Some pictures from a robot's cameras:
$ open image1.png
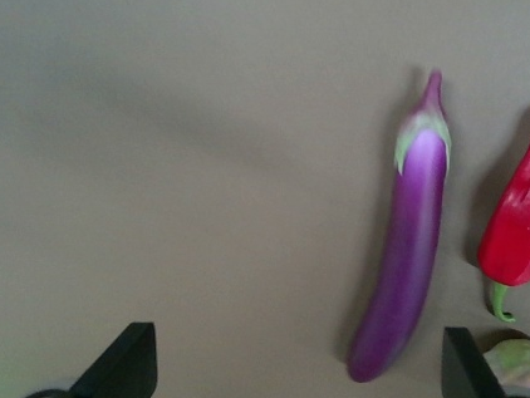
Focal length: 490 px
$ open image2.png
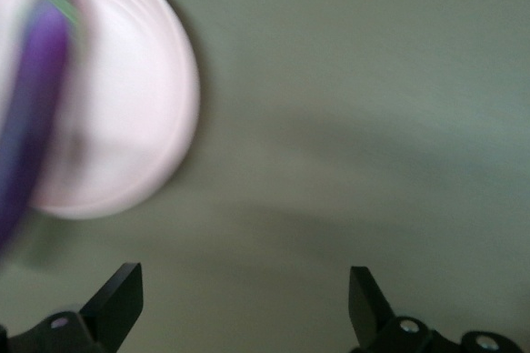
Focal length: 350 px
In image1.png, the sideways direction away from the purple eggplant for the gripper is left.
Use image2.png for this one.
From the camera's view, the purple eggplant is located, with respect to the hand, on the left.
